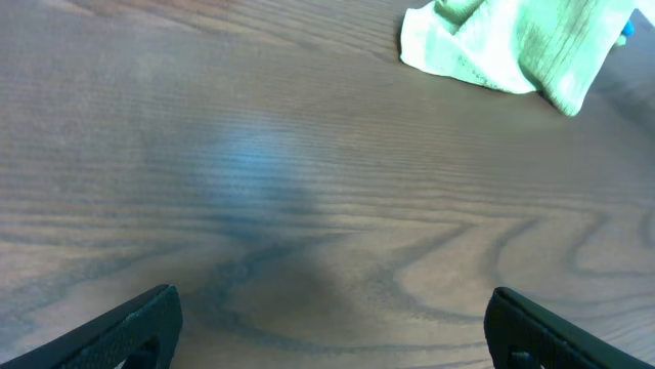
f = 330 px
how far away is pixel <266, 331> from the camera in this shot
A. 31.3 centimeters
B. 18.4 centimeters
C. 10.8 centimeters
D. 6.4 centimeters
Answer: B.
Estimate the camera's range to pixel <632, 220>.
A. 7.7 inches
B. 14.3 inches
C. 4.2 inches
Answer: B.
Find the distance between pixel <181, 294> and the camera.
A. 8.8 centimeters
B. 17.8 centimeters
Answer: B.
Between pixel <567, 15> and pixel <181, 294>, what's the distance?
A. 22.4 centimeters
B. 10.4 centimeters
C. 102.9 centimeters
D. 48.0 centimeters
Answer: D.
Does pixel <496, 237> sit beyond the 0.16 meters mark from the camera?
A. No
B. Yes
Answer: B.
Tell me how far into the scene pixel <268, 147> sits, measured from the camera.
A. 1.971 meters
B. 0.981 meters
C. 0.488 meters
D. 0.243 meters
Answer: D.
